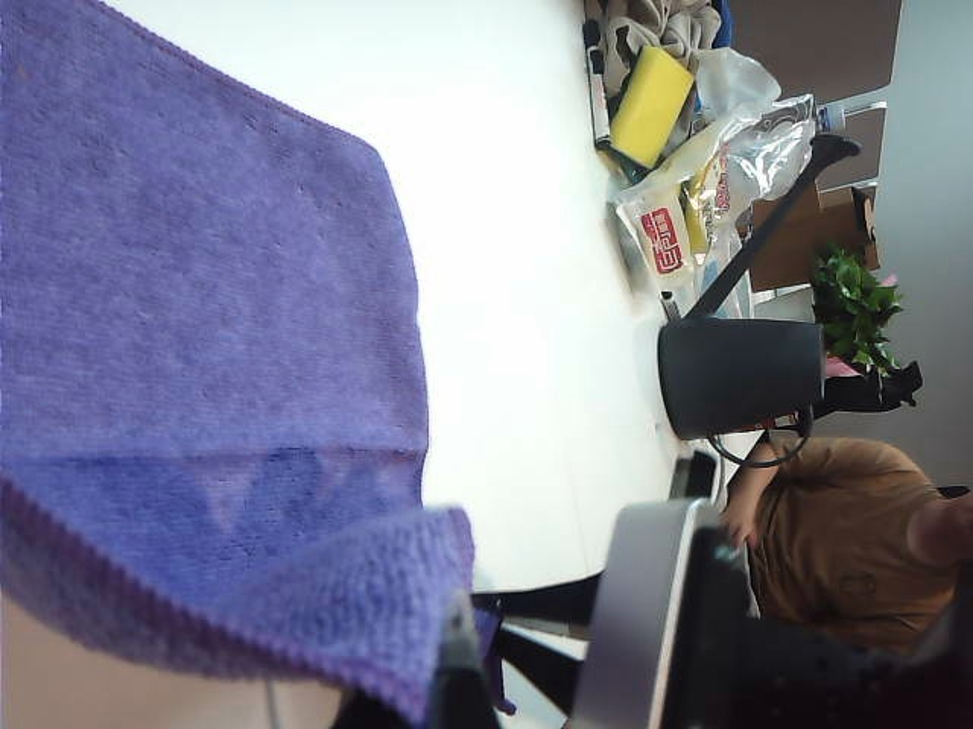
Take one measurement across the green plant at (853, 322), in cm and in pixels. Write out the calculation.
Physical size ≈ 20.7 cm
Opposite edges: (850, 364), (859, 261)
Size in the image = sqrt((859 - 850)^2 + (364 - 261)^2) = 103 px
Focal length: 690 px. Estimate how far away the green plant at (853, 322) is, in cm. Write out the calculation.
Depth = focal length * physical size / size in the image = 690 * 20.7 / 103 = 138.7 cm
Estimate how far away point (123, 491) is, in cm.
21.7
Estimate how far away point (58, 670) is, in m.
0.195
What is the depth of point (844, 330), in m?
1.359
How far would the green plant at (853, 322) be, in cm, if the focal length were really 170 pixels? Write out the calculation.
Depth = focal length * physical size / size in the image = 170 * 20.7 / 103 = 34.2 cm
